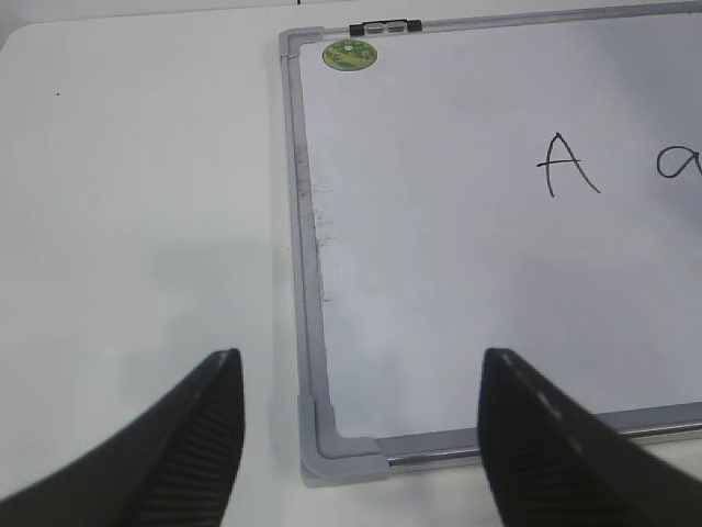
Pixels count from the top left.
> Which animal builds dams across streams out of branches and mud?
a beaver
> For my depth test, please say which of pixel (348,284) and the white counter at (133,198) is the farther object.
The white counter at (133,198)
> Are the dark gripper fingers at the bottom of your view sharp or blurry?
blurry
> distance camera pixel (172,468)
About 7.9 cm
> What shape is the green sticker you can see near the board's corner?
oval
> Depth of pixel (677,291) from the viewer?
About 35.6 cm
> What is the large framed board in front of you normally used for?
writing and drawing with markers
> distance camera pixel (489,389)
About 11.0 cm
